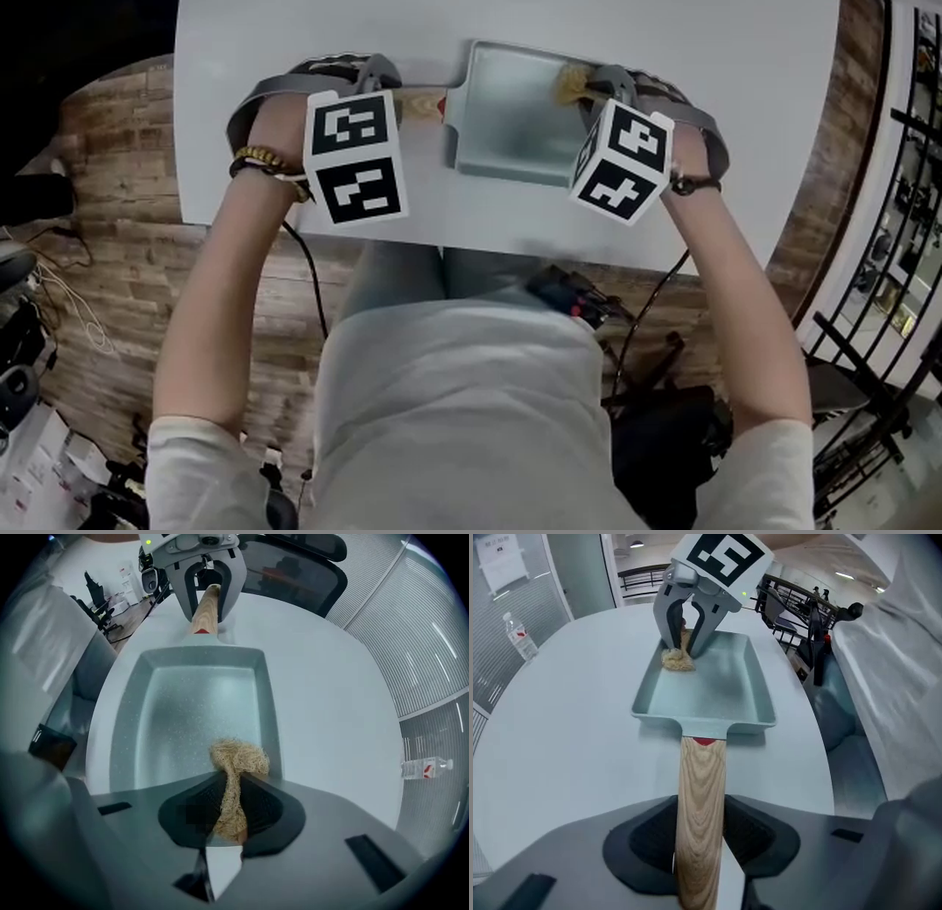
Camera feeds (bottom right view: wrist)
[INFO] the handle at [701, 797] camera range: 9.2 centimeters.
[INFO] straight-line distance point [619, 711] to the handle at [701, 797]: 15.8 centimeters.
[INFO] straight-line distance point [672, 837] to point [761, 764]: 12.3 centimeters.
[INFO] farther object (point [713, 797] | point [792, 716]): Point [792, 716].
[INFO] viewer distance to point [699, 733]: 12.0 centimeters.
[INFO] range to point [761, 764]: 15.0 centimeters.
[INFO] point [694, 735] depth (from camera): 11.8 centimeters.
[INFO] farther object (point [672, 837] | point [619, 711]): Point [619, 711].
